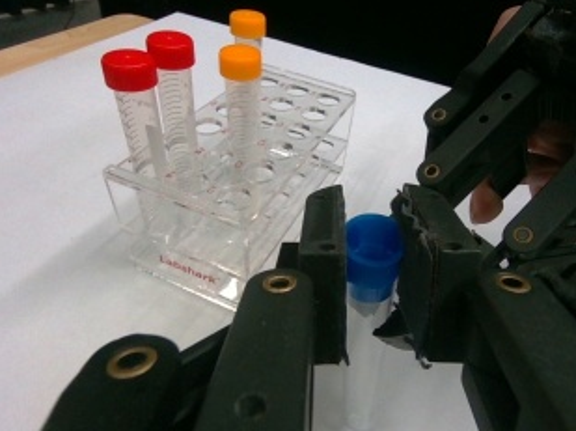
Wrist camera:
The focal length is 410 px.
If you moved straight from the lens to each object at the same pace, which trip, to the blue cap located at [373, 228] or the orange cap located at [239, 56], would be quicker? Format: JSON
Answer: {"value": "the blue cap"}
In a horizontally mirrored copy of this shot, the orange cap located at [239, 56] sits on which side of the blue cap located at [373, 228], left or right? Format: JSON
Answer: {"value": "right"}
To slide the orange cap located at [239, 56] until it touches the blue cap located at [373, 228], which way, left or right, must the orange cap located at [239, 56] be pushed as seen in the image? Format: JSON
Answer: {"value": "right"}
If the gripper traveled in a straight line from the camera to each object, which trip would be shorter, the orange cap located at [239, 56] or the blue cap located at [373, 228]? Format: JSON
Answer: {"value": "the blue cap"}
